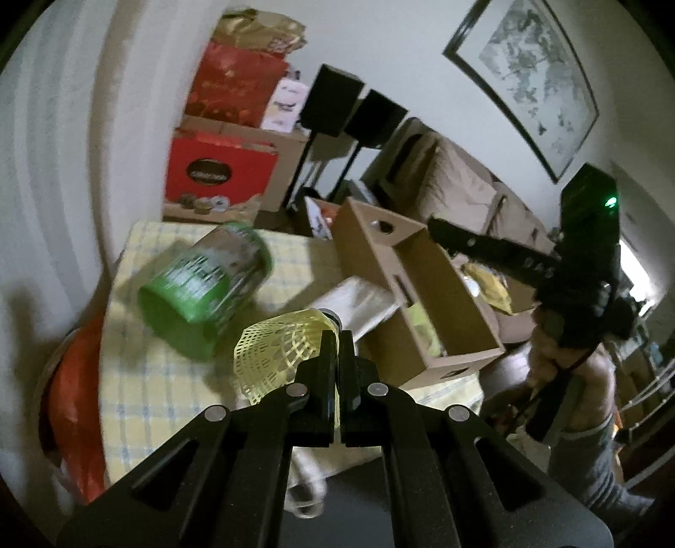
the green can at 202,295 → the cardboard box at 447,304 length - 47.1 centimetres
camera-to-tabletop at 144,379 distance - 20.5 centimetres
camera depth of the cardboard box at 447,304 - 51.6 centimetres
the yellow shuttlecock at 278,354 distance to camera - 14.3 centimetres
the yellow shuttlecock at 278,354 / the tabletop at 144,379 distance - 19.4 centimetres
